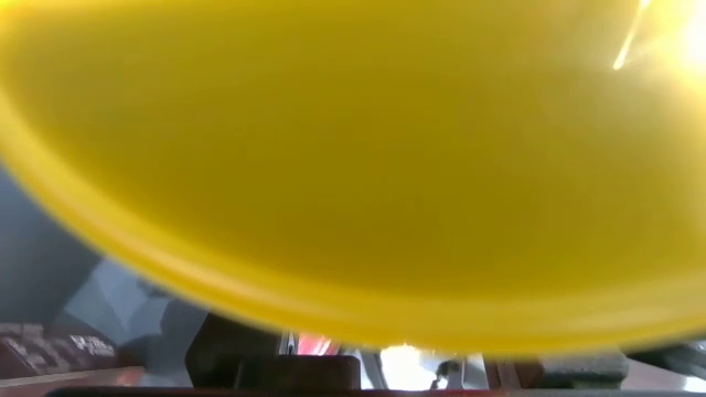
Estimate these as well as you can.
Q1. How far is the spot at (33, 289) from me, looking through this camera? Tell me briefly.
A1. About 21.2 cm.

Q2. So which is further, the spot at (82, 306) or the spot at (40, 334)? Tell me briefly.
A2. The spot at (82, 306) is deeper.

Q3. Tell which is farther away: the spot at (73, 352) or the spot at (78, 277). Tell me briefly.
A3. The spot at (78, 277) is the farther one.

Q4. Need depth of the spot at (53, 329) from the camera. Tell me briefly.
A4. I'd estimate 17.0 cm.

